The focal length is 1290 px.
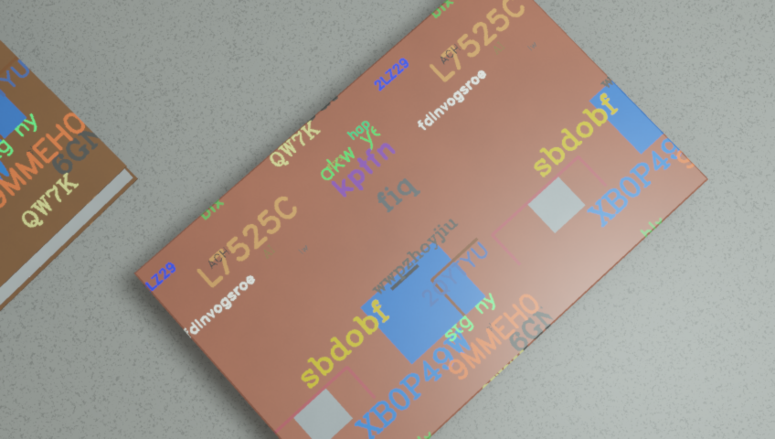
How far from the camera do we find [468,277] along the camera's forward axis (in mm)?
609

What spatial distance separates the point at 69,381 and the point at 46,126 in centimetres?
12.4

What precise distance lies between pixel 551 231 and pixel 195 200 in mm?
177

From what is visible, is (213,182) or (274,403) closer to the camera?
(274,403)

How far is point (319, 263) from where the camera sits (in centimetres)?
61.0

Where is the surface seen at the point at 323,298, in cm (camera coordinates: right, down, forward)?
(-3.0, 3.7, 60.7)

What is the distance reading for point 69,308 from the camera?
0.632 meters

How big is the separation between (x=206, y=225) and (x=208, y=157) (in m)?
0.047

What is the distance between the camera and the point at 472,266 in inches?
24.01

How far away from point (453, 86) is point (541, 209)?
7.4cm

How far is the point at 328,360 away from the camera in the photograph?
60.2cm

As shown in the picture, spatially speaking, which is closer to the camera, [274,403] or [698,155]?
[274,403]

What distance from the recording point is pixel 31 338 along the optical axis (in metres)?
0.630

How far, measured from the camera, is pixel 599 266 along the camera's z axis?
2.001 feet

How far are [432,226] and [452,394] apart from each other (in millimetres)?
80

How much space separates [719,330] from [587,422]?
80 mm

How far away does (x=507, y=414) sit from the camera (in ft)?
2.043

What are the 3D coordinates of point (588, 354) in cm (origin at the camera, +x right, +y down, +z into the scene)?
(9.8, 6.6, 62.8)

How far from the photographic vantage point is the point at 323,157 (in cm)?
62.0

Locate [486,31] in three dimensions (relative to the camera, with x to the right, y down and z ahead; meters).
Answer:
(0.049, -0.092, 0.631)
